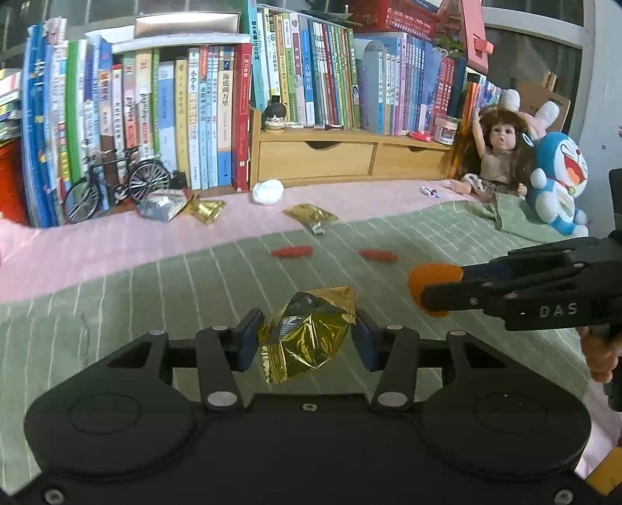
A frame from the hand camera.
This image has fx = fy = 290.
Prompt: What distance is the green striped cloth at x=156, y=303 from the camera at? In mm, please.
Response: 225 millimeters

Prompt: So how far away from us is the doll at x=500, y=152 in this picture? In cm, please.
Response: 52.7 centimeters

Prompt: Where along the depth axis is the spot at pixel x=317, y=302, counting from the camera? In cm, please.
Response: 14.4 centimeters

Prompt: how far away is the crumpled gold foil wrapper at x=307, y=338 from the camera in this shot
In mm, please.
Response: 135 millimeters

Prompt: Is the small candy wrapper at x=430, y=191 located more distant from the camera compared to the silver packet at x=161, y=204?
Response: yes

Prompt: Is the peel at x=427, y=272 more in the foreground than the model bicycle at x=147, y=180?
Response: yes

